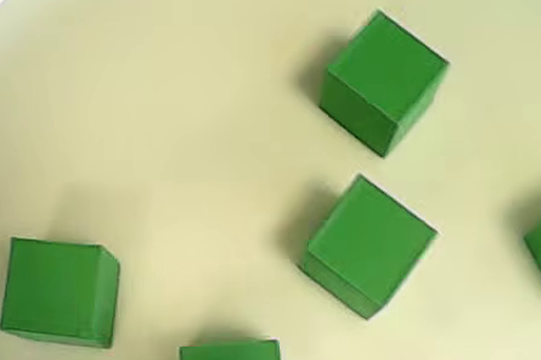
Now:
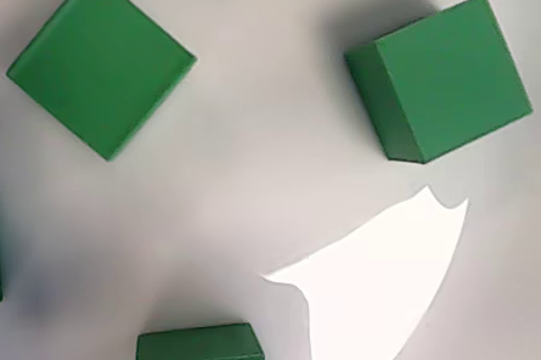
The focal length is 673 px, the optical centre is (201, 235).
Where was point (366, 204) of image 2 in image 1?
[507, 338]
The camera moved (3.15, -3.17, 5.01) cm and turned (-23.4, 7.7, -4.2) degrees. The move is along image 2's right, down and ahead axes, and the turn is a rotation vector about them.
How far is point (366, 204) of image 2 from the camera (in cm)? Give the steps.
Match in image 1: (507, 338)
Lens distortion: too large to triangulate
Estimated depth ≈ 13.0 cm
